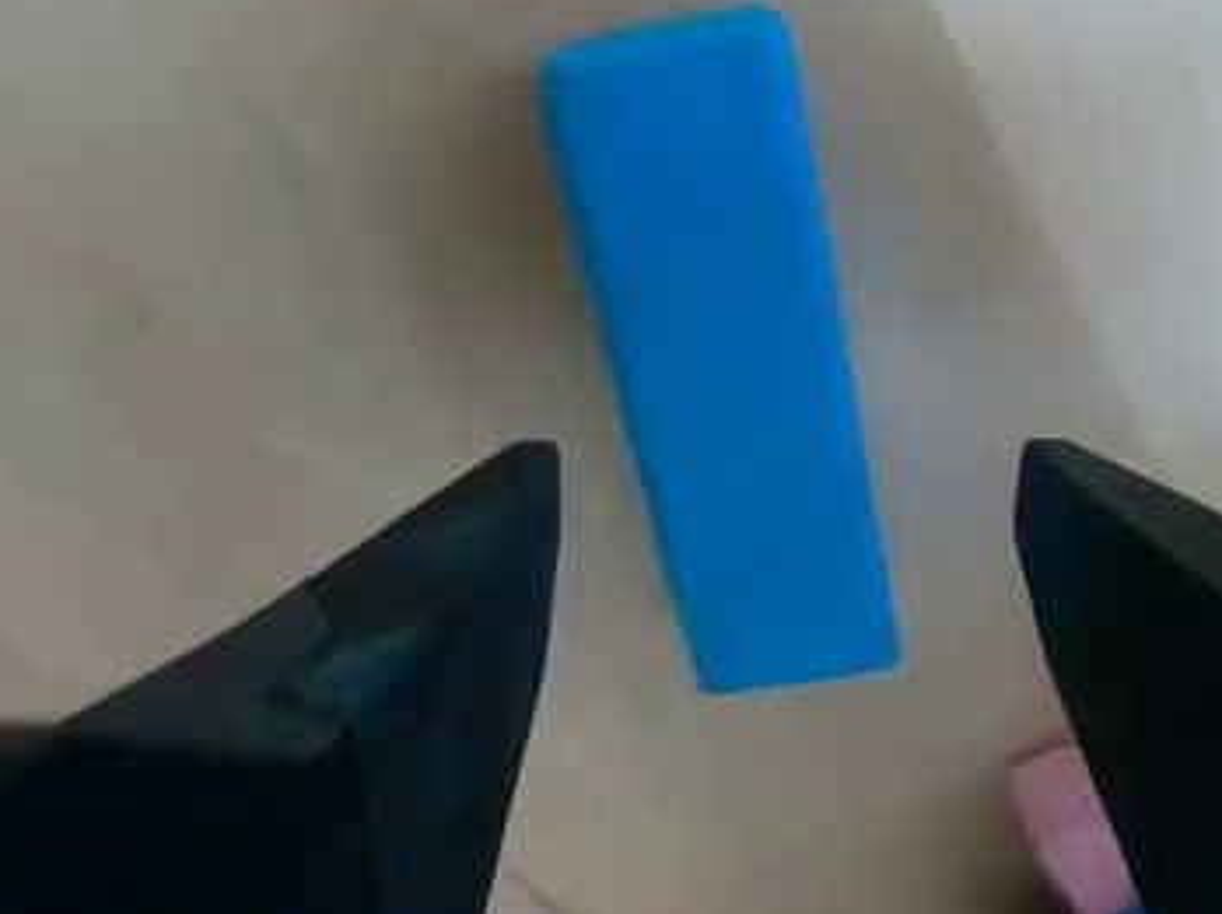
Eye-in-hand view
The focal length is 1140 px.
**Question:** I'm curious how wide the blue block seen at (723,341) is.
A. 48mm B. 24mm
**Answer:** B

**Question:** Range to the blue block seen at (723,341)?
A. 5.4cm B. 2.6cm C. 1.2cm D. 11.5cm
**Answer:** D

